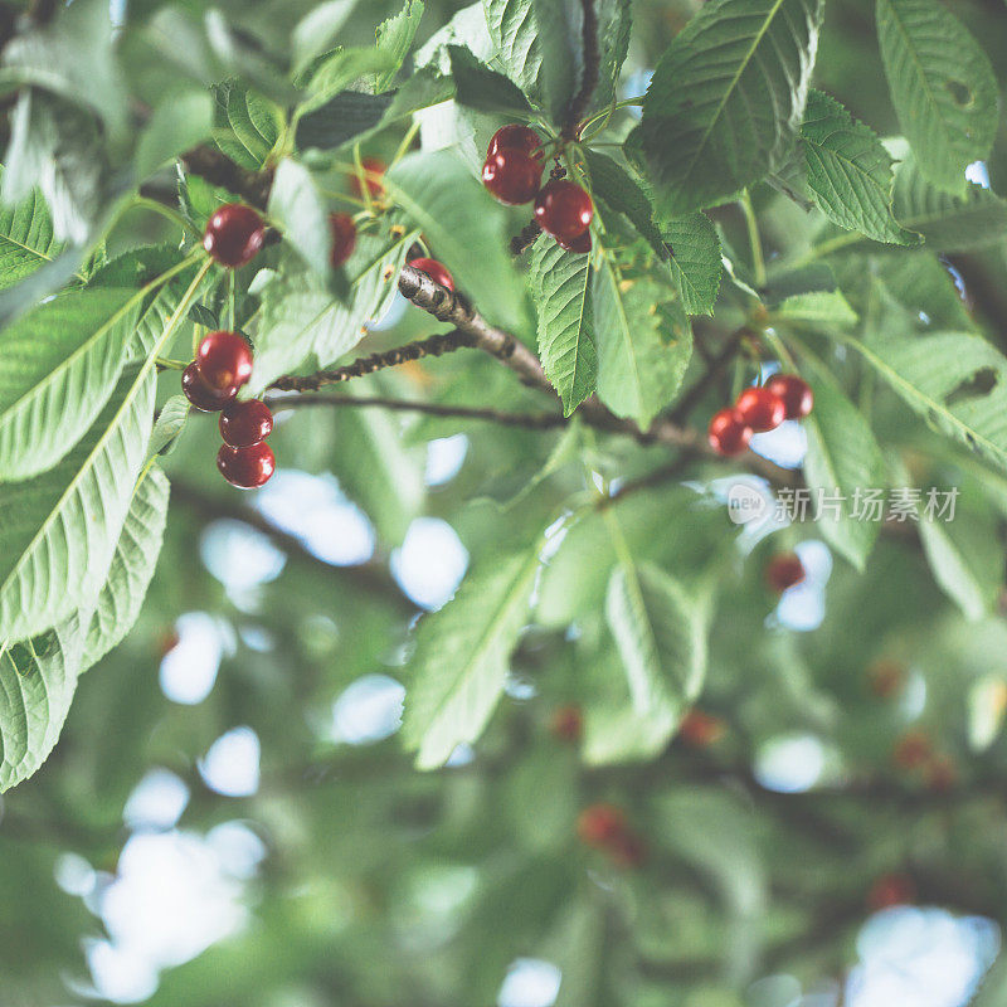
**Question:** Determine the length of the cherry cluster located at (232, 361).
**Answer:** That's around 3.2 in.

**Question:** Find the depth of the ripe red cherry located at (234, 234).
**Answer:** Roughly 14.7 in from the viewpoint.

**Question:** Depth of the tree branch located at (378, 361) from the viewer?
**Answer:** Close to 17.8 in.

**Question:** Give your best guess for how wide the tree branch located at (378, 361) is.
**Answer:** About 0.2 in.

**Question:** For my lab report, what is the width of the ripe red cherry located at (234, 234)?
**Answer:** Approximately 0.7 in.

